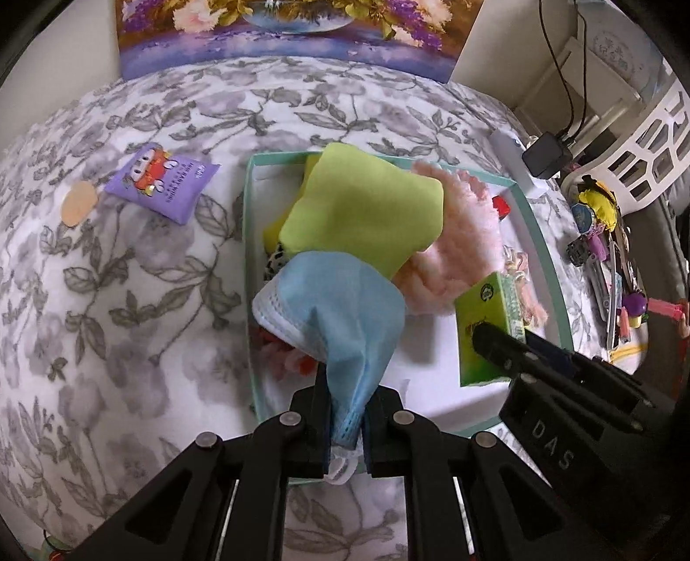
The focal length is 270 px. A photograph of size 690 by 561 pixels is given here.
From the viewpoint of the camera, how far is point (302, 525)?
0.425 ft

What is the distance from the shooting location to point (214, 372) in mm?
159

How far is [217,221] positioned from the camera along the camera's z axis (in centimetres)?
19.8

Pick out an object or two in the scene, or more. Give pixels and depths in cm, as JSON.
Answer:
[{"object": "purple wipes packet", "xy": [160, 183], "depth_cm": 17.5}, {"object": "floral-covered worktop", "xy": [123, 312], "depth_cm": 15.5}, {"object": "light blue face mask", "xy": [337, 312], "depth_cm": 9.4}, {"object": "teal-rimmed tray", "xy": [251, 268], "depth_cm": 18.2}, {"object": "green tissue pack", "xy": [487, 312], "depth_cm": 14.5}, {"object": "lime-green cloth", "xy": [364, 216], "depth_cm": 13.7}]

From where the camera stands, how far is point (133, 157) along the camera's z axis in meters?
0.171

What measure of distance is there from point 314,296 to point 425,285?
0.390 feet

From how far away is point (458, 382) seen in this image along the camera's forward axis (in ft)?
0.627

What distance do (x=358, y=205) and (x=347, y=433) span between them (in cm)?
10.6

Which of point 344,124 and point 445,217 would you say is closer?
point 445,217

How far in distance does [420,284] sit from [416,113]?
0.266 meters

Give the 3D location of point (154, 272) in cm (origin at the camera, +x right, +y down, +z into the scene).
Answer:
(-14.8, -0.8, 17.2)

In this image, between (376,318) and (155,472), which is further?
(155,472)

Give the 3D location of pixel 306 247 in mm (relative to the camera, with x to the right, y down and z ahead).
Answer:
(-18, -16, 126)

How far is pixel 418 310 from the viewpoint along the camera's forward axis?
190mm

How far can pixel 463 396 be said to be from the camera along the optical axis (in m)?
0.188

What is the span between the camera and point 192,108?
227 millimetres

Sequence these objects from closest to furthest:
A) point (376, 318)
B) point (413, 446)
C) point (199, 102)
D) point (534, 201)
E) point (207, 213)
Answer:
1. point (413, 446)
2. point (376, 318)
3. point (207, 213)
4. point (199, 102)
5. point (534, 201)

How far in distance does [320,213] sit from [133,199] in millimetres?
185
